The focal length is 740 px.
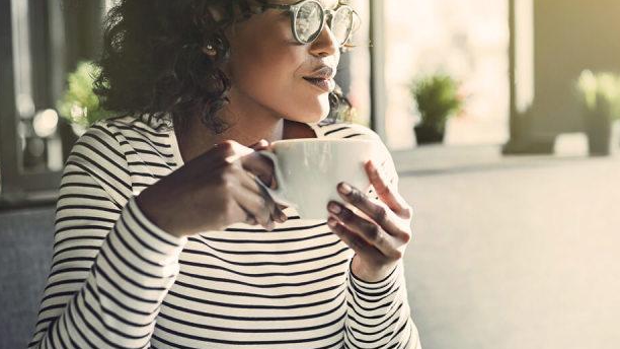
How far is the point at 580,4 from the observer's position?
2512 mm

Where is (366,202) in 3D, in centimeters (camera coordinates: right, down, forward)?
(6, 3, 73)

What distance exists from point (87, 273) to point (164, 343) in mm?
157

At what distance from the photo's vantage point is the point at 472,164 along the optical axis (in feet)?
6.85

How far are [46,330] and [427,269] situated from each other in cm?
97

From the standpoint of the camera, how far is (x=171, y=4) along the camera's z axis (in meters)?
1.07

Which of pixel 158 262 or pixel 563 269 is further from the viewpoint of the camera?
pixel 563 269

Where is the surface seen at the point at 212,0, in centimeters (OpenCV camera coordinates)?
(-14, -24, 104)

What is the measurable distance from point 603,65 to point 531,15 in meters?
0.31

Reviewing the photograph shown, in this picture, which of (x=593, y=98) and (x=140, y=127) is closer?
(x=140, y=127)

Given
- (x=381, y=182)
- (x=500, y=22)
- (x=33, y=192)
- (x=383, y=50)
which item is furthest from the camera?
(x=500, y=22)

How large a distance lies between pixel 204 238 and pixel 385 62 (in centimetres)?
122

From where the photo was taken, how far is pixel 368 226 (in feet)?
2.51

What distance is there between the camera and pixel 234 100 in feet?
3.60

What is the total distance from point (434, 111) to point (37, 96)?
5.12 m

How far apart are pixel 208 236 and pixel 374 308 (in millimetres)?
245

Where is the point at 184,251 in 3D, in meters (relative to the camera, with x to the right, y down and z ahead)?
(-0.17, 0.10, 1.00)

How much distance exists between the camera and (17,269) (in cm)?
138

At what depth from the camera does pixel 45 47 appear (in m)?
6.63

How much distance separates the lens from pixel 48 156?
4.71 meters

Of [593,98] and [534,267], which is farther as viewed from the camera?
[593,98]

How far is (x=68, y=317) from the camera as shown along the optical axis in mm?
793

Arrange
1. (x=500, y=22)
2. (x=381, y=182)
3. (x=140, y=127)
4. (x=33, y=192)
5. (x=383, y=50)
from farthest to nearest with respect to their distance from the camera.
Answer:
(x=500, y=22) → (x=383, y=50) → (x=33, y=192) → (x=140, y=127) → (x=381, y=182)
